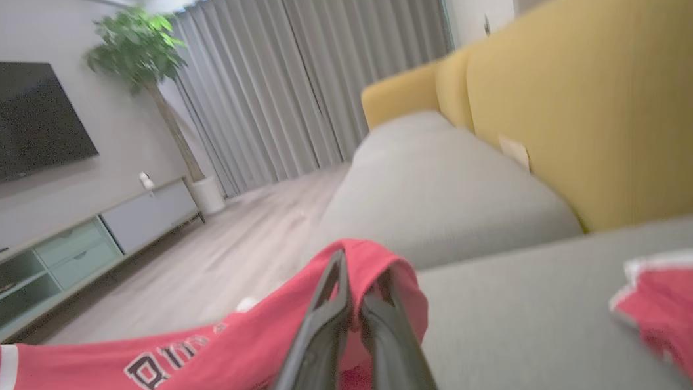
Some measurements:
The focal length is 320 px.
Please verify whether the lens is less than 200 cm from the spot at pixel (278, 156).
No.
Please verify whether the lens is less than 900 cm from the spot at pixel (340, 129).
Yes.
Please verify whether the lens is less than 10 cm from the spot at pixel (336, 295).
Yes.
Please verify whether the lens is less than 100 cm from the spot at pixel (29, 248).
No.
Please verify whether the lens is less than 20 cm from the spot at pixel (685, 123).
No.
Please verify whether the lens is less than 10 cm from the spot at pixel (585, 331).
No.
